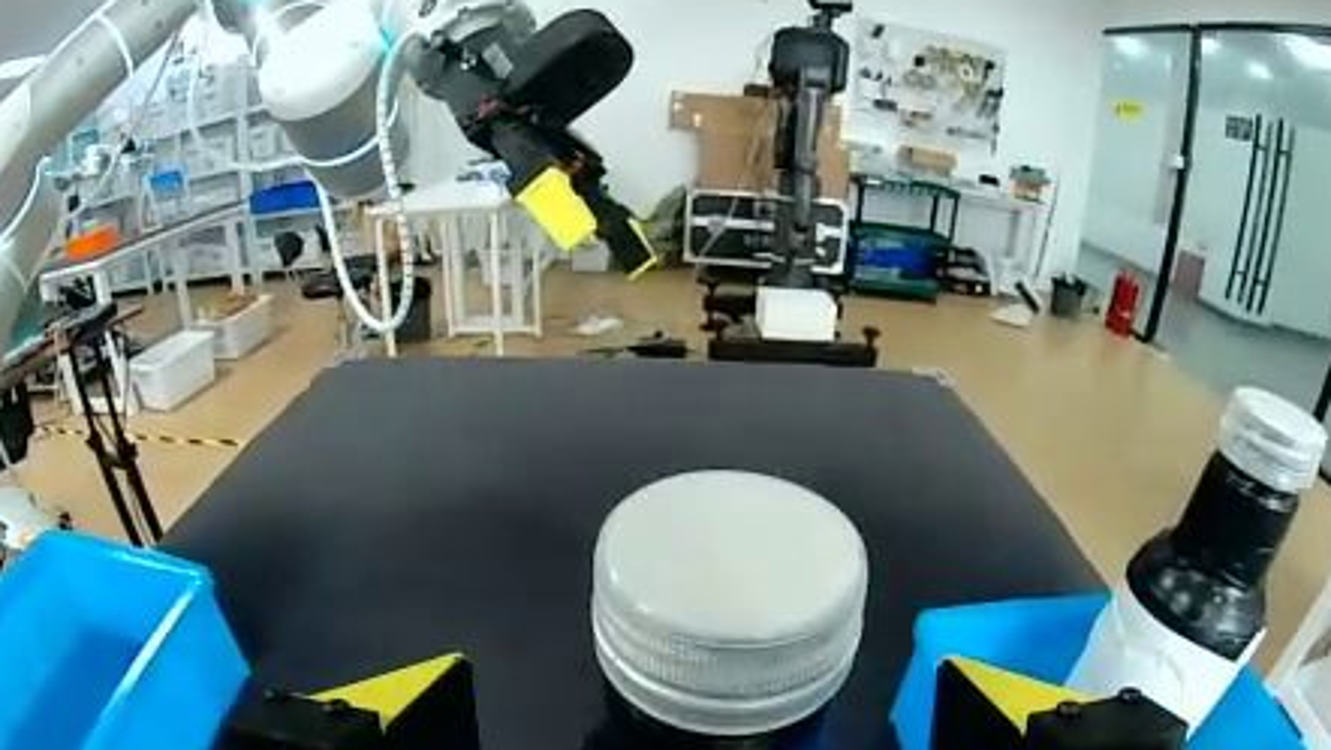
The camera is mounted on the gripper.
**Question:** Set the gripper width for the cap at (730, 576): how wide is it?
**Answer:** 3.6 cm

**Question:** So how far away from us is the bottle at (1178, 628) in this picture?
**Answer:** 16.6 cm

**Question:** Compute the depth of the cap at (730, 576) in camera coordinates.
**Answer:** 8.3 cm

